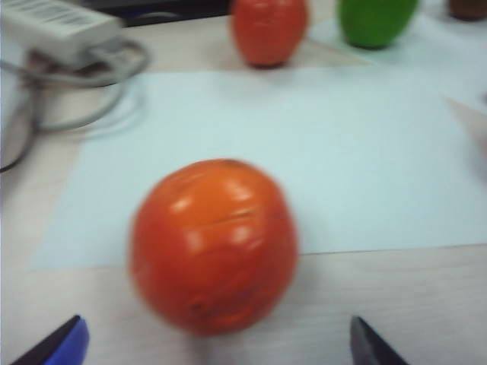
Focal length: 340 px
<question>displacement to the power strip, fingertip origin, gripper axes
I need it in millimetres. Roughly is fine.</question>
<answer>It's 163 millimetres left, 49 millimetres up and 269 millimetres forward.</answer>
